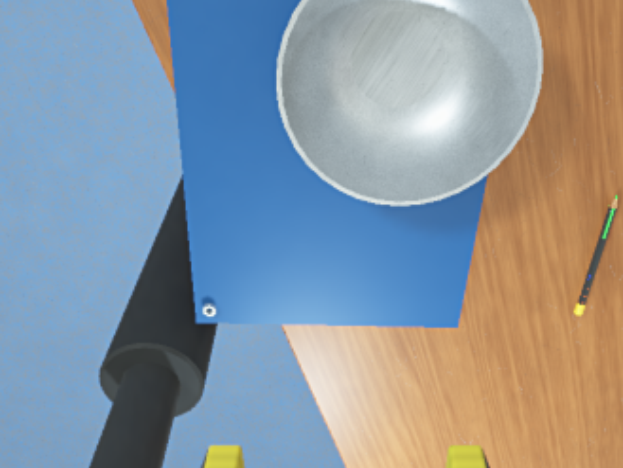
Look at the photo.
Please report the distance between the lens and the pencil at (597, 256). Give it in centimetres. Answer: Somewhere near 49.6cm.
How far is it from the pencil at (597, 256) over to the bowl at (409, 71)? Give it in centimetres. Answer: ~22.0cm
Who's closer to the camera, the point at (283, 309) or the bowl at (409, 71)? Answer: Should be the bowl at (409, 71).
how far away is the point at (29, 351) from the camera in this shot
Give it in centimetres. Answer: 164.2cm, roughly.
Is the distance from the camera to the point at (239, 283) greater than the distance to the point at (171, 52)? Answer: yes
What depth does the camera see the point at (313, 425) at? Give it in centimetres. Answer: I'd say 177.7cm.
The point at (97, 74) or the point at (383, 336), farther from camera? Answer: The point at (97, 74), I'd say.
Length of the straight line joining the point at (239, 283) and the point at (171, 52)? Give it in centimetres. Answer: Roughly 18.6cm.
